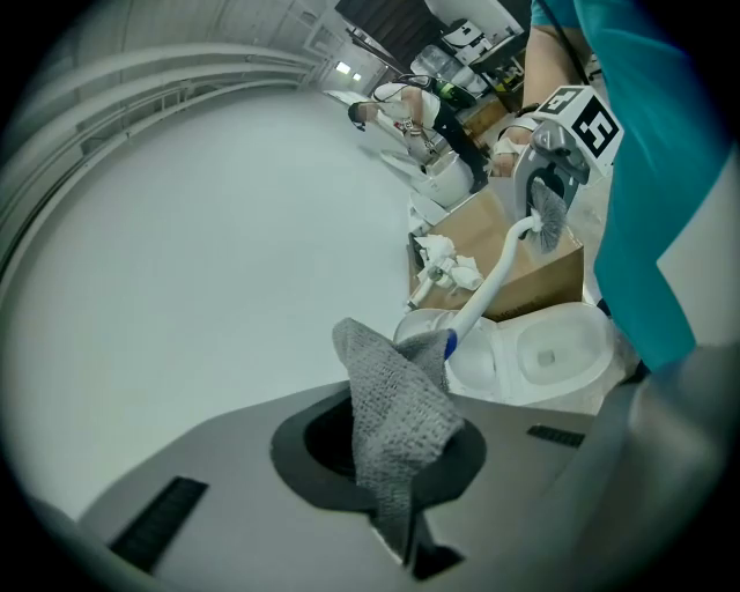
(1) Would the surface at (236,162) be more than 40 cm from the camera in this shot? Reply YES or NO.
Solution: YES
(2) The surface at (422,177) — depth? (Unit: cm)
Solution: approx. 173.7 cm
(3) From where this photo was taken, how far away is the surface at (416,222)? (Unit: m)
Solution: approx. 1.092 m
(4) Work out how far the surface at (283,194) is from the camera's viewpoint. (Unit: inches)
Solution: approx. 30.4 in
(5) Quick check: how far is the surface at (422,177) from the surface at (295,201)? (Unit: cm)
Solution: approx. 163.6 cm
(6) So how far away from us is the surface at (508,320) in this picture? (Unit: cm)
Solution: approx. 71.4 cm
